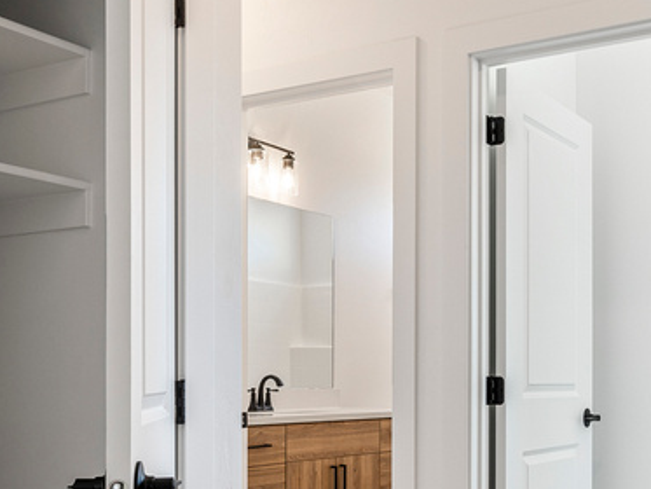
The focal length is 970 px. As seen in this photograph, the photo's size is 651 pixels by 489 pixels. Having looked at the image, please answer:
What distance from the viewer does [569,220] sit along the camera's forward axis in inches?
134

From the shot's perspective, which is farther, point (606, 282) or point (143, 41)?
point (606, 282)

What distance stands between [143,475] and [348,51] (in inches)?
79.0

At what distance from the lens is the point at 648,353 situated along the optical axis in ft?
12.0

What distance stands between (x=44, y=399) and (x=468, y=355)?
3.89ft

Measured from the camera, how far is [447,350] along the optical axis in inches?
114

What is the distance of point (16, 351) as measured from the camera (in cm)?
243

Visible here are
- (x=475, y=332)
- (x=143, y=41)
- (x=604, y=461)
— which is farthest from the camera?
(x=604, y=461)

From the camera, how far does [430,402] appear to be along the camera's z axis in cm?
290

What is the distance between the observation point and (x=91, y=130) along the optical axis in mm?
2373

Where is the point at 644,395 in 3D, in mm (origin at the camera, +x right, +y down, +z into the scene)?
(1253, 588, 3645)

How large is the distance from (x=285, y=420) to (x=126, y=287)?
2533 millimetres

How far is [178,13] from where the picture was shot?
6.87 feet

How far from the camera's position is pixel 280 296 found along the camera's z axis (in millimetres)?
4763

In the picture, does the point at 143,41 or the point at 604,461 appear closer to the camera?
the point at 143,41

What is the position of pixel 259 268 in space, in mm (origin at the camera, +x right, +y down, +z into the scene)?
(-297, 124, 4666)

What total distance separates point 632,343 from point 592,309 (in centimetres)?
22

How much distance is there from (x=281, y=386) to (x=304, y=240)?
0.76m

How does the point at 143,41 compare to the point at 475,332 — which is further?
the point at 475,332

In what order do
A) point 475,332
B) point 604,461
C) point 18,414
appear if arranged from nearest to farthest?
point 18,414, point 475,332, point 604,461

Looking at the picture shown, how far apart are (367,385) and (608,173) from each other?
72.3 inches

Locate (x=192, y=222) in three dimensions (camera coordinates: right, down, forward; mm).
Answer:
(-260, -36, 2039)

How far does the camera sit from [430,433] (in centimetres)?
289
